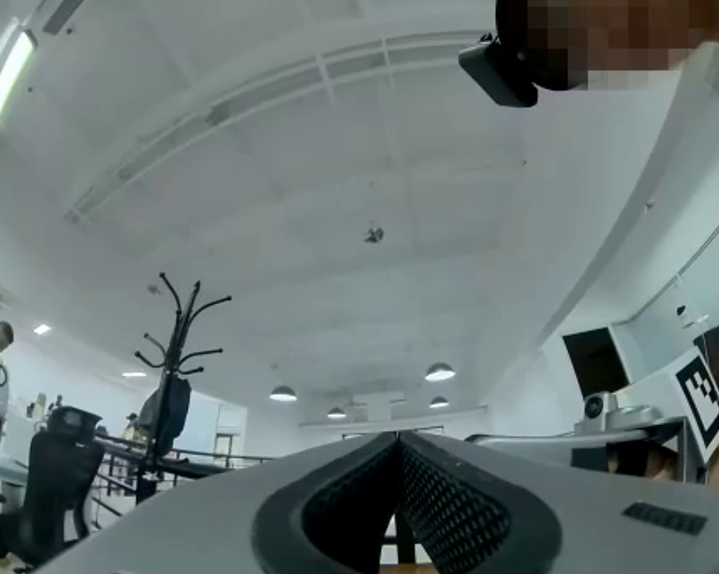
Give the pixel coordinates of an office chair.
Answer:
(61,472)

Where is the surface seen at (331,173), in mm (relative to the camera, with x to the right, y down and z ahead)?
(-362, -1411, 3088)

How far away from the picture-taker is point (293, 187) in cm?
321.6

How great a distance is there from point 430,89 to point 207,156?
2615mm

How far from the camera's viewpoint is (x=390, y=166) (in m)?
3.009

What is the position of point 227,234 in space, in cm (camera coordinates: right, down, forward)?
(-201.7, -82.8, 375.3)

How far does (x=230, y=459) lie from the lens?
17.430 ft

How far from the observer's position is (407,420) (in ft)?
24.009

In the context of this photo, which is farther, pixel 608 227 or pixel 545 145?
pixel 545 145

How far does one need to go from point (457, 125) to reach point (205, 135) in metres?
2.711

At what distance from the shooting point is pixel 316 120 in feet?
8.372

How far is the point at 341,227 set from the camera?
146.75 inches

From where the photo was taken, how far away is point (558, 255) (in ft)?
7.812

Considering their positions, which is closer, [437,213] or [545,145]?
[545,145]

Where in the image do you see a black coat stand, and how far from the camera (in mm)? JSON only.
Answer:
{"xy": [178, 348], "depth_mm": 966}

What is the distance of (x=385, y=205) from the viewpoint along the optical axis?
11.258 ft

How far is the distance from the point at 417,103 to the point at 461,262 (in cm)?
267.4

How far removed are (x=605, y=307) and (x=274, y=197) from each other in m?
5.682

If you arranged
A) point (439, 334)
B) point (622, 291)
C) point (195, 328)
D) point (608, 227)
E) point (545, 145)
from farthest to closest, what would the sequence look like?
point (439, 334)
point (195, 328)
point (622, 291)
point (545, 145)
point (608, 227)
